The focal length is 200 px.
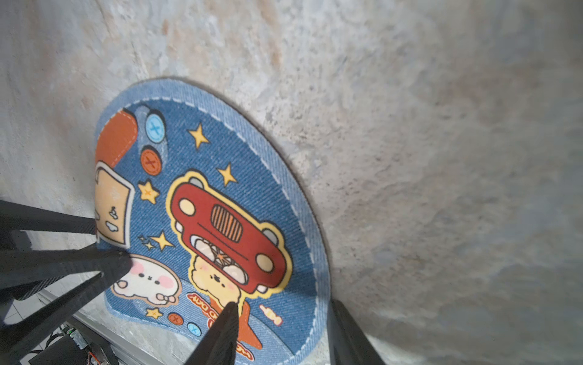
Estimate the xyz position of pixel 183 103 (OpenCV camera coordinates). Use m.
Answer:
(-0.042, -0.033, 0.086)

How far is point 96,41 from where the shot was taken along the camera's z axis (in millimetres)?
101

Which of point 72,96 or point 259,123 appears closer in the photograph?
point 259,123

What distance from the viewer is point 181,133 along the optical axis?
0.090 meters

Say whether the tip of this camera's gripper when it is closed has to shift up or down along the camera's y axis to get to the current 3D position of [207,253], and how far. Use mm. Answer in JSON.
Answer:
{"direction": "up", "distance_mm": 19}

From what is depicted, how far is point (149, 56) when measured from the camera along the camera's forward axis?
0.088 m

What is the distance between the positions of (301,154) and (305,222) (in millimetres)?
24

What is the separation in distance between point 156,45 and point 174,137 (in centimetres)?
3.5

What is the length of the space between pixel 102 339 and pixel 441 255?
0.459 metres

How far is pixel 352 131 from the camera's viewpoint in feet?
0.204

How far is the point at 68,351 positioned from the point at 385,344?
52.3 cm

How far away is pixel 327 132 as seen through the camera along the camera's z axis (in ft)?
0.216

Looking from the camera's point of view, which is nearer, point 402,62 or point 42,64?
point 402,62

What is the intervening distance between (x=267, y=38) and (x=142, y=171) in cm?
8.8

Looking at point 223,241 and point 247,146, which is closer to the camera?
point 247,146

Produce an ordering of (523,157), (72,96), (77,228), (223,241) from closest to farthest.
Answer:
(523,157)
(223,241)
(72,96)
(77,228)

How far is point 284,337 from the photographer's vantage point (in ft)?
0.350

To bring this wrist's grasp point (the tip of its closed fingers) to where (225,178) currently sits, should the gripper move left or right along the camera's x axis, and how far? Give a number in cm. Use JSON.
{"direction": "left", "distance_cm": 2.6}

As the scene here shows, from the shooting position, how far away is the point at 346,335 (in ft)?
0.232

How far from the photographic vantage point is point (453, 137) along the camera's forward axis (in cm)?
5.2

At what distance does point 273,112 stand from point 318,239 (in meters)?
0.047

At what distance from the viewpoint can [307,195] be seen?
0.076m

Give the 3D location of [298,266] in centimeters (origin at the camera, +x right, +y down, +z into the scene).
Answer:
(0.6, 3.1, 8.6)

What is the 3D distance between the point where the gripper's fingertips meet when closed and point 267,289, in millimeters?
11

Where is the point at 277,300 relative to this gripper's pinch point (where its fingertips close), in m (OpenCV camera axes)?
(-0.004, -0.001, 0.003)

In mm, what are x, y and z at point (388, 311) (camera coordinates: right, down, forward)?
(39, 43, 76)

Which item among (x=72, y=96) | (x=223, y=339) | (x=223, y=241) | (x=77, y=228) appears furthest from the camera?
(x=77, y=228)
